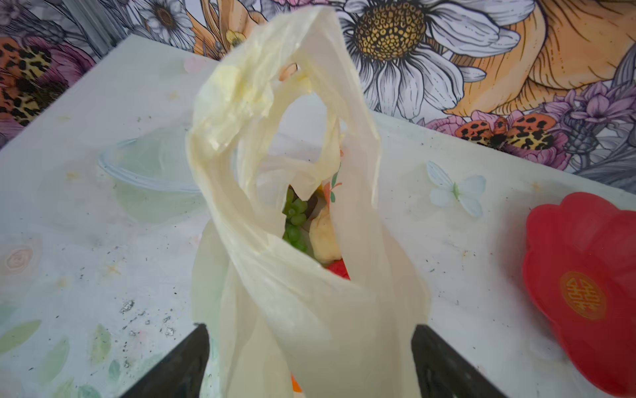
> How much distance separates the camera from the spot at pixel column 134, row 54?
~19.6 in
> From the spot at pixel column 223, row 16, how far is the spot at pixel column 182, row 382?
~20.9 in
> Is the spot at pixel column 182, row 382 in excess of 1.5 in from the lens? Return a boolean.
True
